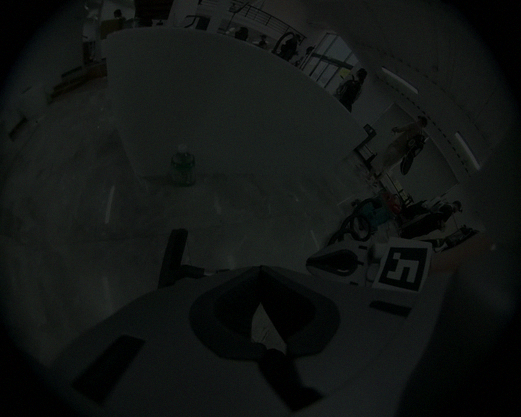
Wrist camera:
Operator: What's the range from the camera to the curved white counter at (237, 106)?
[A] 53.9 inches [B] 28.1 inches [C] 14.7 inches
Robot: C
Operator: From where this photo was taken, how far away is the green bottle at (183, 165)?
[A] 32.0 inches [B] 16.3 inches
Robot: B
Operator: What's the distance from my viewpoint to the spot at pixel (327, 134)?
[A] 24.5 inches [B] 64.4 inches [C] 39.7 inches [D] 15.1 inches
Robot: A
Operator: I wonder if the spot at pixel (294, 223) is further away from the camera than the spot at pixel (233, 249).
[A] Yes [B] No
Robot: A
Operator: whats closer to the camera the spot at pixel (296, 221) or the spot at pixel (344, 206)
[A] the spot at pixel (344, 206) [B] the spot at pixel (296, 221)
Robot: B
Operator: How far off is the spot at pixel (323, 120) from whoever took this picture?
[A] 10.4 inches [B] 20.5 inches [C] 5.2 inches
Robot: B
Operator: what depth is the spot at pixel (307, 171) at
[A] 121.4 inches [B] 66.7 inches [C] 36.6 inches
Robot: C
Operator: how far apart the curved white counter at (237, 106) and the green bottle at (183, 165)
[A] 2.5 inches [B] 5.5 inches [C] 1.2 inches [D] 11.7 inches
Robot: D
